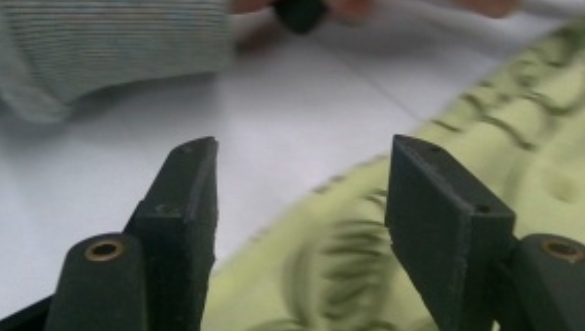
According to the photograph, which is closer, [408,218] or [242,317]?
[408,218]

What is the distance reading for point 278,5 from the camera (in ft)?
0.635

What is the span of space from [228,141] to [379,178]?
62 mm

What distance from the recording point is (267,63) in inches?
7.90

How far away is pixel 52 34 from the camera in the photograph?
0.145m

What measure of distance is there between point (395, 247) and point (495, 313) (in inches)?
1.76

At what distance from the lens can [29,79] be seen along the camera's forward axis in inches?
6.14

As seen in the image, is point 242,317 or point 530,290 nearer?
point 530,290

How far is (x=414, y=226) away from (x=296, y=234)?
0.198 feet

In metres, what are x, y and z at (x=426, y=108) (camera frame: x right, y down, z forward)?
(0.053, -0.023, 0.180)

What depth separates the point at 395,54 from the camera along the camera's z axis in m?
0.197

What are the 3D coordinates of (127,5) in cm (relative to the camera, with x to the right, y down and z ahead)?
(-5.5, -5.4, 14.4)

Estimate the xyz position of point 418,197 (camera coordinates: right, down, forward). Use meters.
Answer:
(0.024, 0.006, 0.088)

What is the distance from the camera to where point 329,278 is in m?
0.120

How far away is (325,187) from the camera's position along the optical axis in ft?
0.518

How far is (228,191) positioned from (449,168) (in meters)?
0.097

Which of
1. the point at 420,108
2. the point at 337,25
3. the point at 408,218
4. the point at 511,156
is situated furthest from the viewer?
the point at 337,25

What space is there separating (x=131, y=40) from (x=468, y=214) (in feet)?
0.416

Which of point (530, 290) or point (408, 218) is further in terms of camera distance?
point (408, 218)

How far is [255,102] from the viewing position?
189 mm

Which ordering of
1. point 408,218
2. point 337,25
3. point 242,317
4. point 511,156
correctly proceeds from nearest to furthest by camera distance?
point 408,218, point 242,317, point 511,156, point 337,25

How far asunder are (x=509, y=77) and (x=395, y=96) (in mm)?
42

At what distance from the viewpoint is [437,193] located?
81 millimetres
